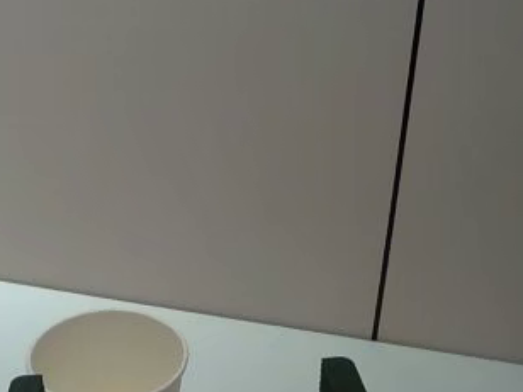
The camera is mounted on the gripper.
Tell me which of the spot at <46, 355> and the spot at <255, 372> sits nearer to the lens.
Answer:
the spot at <46, 355>
Tell me which of the spot at <410, 46> and the spot at <462, 322> sits nearer to the lens.
Answer:
the spot at <410, 46>
Tell me which of the spot at <338, 274> and the spot at <33, 350> sits nearer to the lens.
Answer:
the spot at <33, 350>
Find the distance between the spot at <457, 357> and the camera.
Answer:
22.8 inches
Not the pixel distance, the real one: how far is the spot at <33, 350> from the spot at <338, 274>?
Answer:
11.1 inches
Any idea how far the spot at <410, 46> is from the spot at <46, 355>?
Answer:
12.6 inches
need distance the spot at <255, 372> to the spot at <457, 357>
Answer:
6.7 inches
